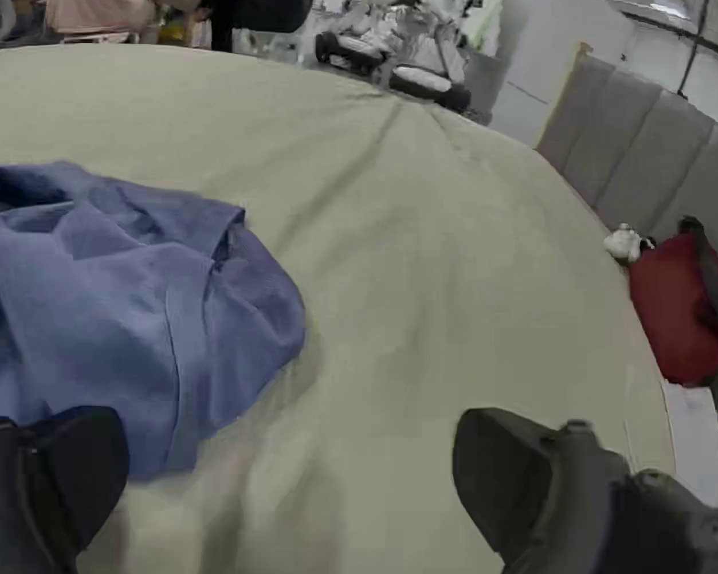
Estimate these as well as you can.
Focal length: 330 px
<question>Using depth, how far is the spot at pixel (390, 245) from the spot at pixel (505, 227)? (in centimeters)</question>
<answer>Roughly 19.4 centimeters.</answer>
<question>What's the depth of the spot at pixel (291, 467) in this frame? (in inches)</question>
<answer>Roughly 5.3 inches.</answer>
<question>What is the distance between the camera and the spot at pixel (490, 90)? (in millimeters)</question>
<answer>Roughly 2555 millimeters.</answer>
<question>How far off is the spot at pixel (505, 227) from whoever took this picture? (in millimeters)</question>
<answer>Roughly 378 millimeters.</answer>
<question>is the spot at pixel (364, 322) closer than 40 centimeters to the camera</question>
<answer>Yep.</answer>
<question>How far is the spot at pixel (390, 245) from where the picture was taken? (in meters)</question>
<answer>Roughly 0.269 meters.</answer>
